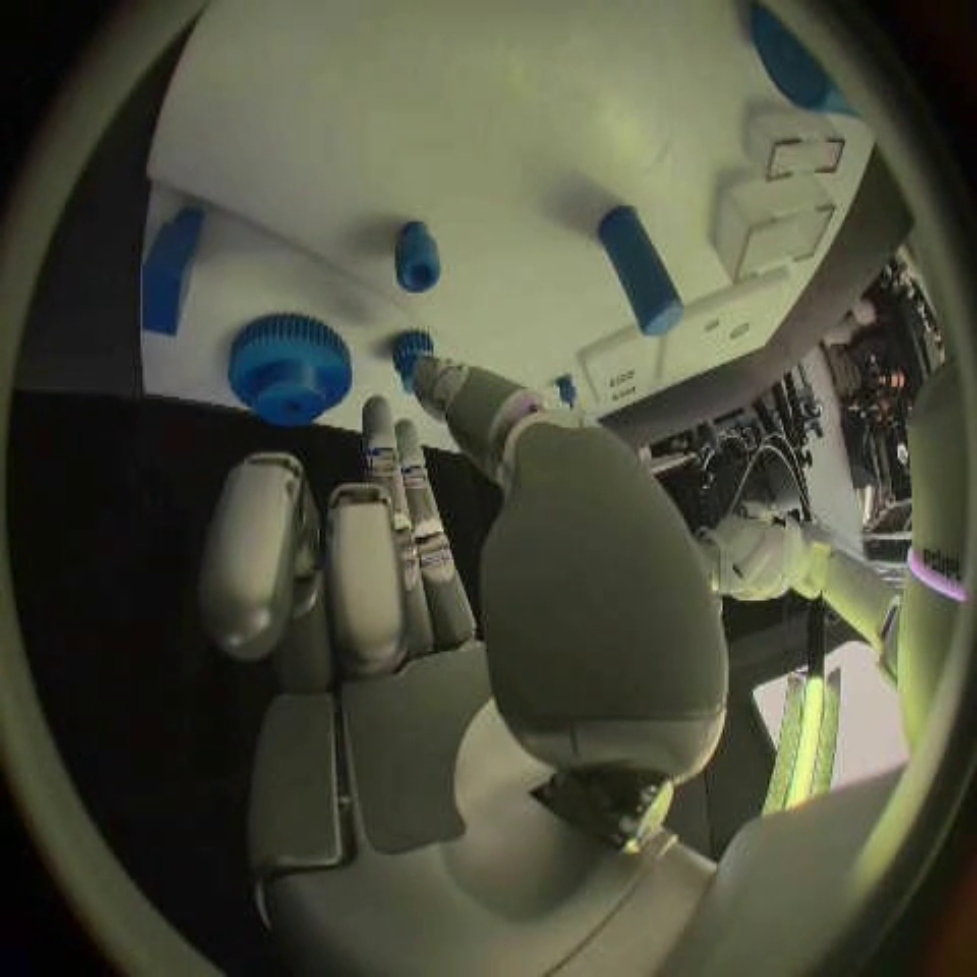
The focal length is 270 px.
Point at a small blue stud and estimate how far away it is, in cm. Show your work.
Location: (416, 253)
Endpoints: (418, 222), (418, 292)
Apparent size = 292 − 222 = 70 px
Physical size ≈ 1.8 cm
Depth = focal length × physical size ÷ apparent size = 270 × 1.8 ÷ 70 = 6.9 cm
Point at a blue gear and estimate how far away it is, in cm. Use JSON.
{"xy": [292, 367], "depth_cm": 9.7}
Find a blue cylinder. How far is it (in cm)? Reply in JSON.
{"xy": [640, 267], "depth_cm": 7.2}
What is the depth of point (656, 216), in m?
0.075
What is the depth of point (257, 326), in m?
0.078
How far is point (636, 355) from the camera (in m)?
0.182
